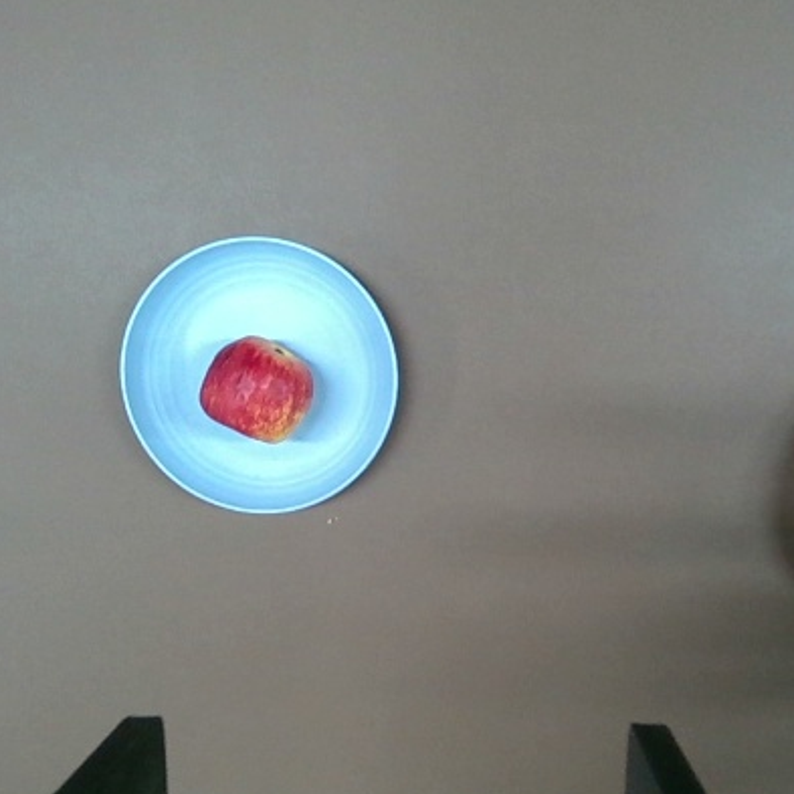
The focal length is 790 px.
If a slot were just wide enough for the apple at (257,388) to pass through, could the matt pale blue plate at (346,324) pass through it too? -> No.
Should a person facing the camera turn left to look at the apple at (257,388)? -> No.
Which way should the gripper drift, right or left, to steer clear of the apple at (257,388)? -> Right.
